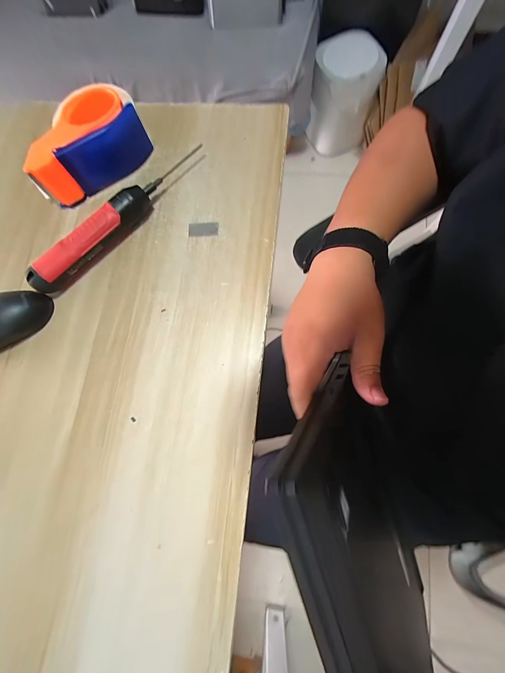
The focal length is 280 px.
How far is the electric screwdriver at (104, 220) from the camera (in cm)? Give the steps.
Edge pixels: (31, 287), (202, 145)
Actual size parallel to the image plane ≈ 28.5 cm
Size in the image = √((202 − 31)² + (287 − 145)²) = 222 px
Depth = focal length × actual size ÷ size in the image = 280 × 28.5 ÷ 222 = 35.9 cm
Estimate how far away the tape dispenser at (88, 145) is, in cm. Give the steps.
Edge pixels: (24, 172), (136, 109)
Actual size parallel to the image plane ≈ 17.2 cm
Size in the image = √((136 − 24)² + (172 − 109)²) = 129 px
Depth = focal length × actual size ÷ size in the image = 280 × 17.2 ÷ 129 = 37.3 cm
